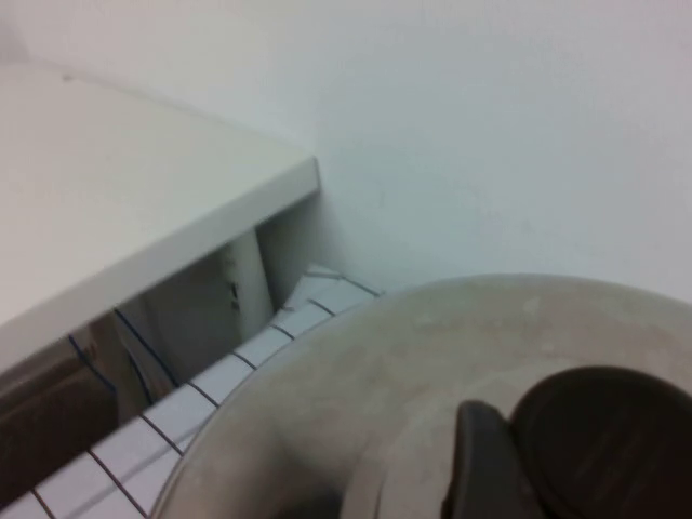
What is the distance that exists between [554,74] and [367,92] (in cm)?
16.3

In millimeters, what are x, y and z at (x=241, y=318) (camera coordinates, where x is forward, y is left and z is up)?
(708, 111, -48)

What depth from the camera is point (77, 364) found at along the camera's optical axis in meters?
1.880

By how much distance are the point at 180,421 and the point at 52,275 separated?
15.6 centimetres

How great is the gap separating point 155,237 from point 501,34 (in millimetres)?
300

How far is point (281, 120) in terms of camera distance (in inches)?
24.07

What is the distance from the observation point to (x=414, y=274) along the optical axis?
22.81 inches

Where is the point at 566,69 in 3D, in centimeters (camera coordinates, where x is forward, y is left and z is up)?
(38.8, -13.0, 12.0)

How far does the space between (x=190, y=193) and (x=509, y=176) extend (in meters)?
0.282

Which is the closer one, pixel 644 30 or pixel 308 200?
pixel 644 30

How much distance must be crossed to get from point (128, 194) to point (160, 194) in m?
0.031

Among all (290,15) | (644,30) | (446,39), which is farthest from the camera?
(290,15)

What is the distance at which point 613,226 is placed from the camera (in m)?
0.413

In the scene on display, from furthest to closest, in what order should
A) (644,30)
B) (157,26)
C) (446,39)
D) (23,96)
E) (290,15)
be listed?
(23,96) → (157,26) → (290,15) → (446,39) → (644,30)

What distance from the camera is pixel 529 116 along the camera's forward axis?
421 mm

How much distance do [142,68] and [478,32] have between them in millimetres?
450

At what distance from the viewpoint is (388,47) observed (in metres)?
0.477

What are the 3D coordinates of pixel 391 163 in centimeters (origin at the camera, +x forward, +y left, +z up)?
(53.4, -3.9, 9.0)

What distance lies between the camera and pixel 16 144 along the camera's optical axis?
0.706m

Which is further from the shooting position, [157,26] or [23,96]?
[23,96]

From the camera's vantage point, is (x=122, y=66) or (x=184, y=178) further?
(x=122, y=66)

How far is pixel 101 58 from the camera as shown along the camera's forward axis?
0.791 metres

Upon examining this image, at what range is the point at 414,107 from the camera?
0.488 m
